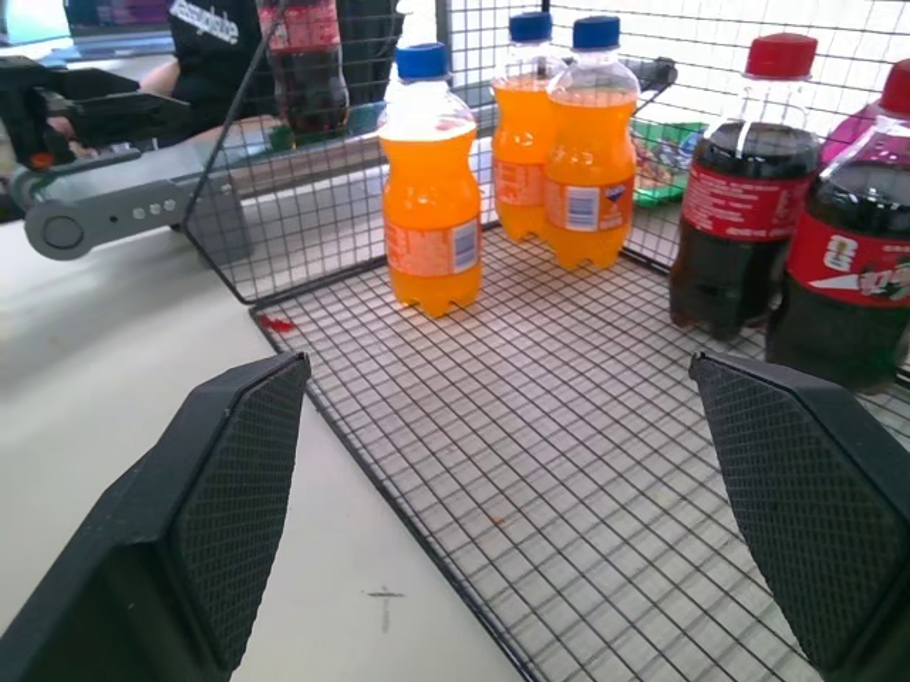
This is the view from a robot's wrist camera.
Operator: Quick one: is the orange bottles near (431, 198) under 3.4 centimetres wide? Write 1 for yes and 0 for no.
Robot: 0
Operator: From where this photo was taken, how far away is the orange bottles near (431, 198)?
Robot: Estimated at 32.8 centimetres.
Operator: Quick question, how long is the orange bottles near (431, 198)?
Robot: Looks like 16.1 centimetres.
